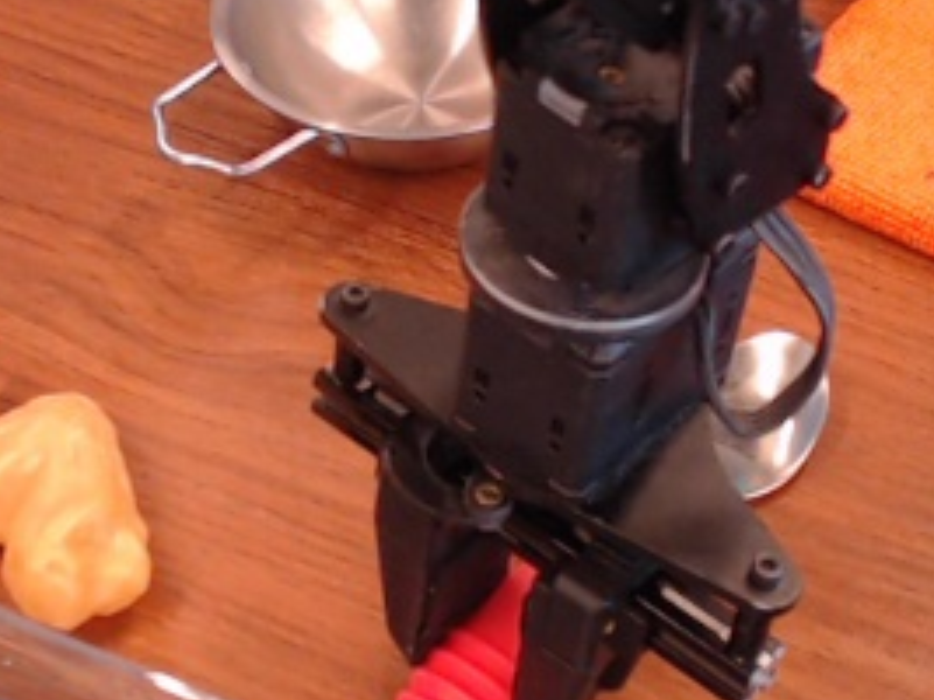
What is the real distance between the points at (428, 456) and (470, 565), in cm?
3.6
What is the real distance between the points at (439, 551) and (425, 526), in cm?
1.1
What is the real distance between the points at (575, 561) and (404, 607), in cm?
4.5
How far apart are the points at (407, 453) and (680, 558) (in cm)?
5.7
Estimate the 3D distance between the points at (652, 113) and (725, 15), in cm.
2.9
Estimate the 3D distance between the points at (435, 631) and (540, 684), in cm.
3.4
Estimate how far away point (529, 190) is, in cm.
32.4
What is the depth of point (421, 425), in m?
0.38
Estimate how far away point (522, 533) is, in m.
0.38
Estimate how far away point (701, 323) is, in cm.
35.7
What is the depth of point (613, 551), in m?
0.36
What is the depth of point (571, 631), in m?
0.37
